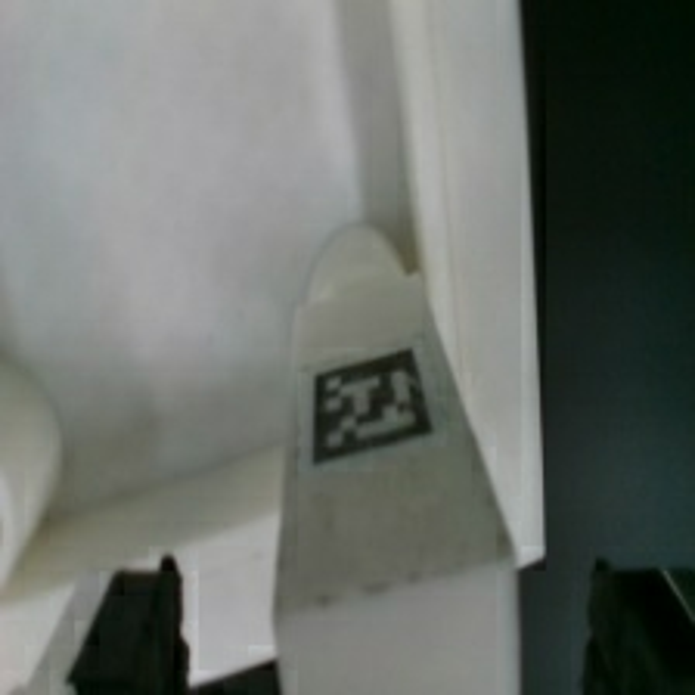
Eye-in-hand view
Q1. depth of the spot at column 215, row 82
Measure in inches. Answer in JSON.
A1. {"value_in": 5.5}

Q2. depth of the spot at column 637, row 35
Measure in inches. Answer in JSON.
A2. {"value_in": 5.7}

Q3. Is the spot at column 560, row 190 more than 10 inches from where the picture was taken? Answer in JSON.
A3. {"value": false}

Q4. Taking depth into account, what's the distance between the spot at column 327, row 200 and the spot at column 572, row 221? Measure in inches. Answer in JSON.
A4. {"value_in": 3.0}

